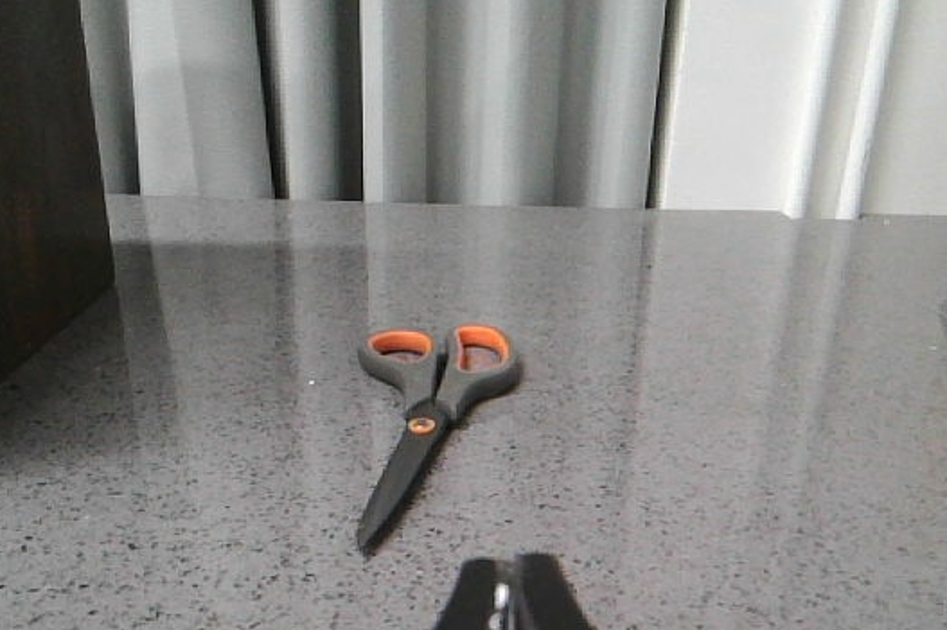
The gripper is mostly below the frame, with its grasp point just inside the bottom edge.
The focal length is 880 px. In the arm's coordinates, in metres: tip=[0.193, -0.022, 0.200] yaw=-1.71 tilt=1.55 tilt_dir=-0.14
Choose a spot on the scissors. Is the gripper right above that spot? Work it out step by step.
Scissors: at (424, 408)
Going straight down, the gripper lands: below the image
Gap right in the image ≈ -0.037 m
Gap up in the image ≈ 0.246 m
Image right, in the arm's axes = (cos(yaw), sin(yaw)) = (cos(-1.71), sin(-1.71)) = (-0.139, -0.990)
Image up, in the arm's axes = (-sin(yaw), cos(yaw)) = (0.990, -0.139)
Move = gap right · image right + gap up · image up = -0.037 · (-0.139, -0.990) + 0.246 · (0.990, -0.139) = (0.249, 0.002) m
Goal = tip + move = (0.193, -0.022) + (0.249, 0.002) = (0.442, -0.020) m
Length of the move = √(0.249² + 0.002²) = 0.249 m
Lined up (within 0.02 m)? 0.249 ≥ 0.02, so no
